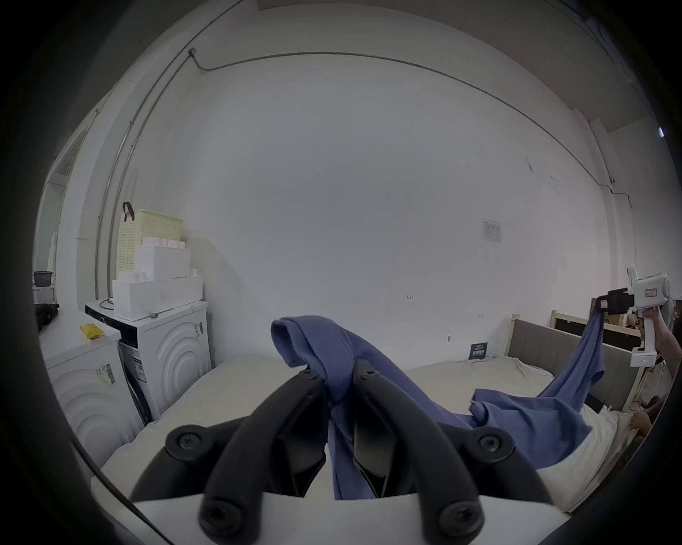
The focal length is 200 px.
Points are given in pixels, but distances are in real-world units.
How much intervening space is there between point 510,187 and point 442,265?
1061mm

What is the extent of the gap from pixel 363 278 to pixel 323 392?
1.118m

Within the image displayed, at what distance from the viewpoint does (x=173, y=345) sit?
2.280 feet

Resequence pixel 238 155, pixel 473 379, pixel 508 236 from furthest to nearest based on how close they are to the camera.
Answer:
pixel 508 236 → pixel 238 155 → pixel 473 379

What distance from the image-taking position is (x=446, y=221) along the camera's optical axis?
47.68 inches

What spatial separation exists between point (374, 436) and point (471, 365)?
146.4 centimetres

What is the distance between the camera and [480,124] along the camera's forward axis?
1217 mm

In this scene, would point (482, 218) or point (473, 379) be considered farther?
point (482, 218)

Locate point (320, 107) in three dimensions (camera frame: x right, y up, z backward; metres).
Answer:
(-0.152, 1.221, -1.152)

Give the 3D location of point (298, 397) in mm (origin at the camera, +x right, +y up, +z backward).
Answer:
(-18, -51, -71)

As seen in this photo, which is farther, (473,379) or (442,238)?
(442,238)

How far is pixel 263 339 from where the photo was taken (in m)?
1.164

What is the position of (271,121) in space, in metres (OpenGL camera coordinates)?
(-0.510, 1.107, -1.139)

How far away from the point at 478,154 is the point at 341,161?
3.796 ft

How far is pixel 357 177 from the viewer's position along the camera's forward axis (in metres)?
1.179

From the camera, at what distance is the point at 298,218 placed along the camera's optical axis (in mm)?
1170

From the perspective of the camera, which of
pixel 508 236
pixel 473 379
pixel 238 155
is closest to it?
pixel 473 379

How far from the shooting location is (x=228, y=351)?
1151mm

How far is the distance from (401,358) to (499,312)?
88.4cm

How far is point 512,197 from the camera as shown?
48.82 inches

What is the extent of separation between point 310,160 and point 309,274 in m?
0.734

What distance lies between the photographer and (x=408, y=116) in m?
1.182

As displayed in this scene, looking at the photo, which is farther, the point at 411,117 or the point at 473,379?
the point at 411,117
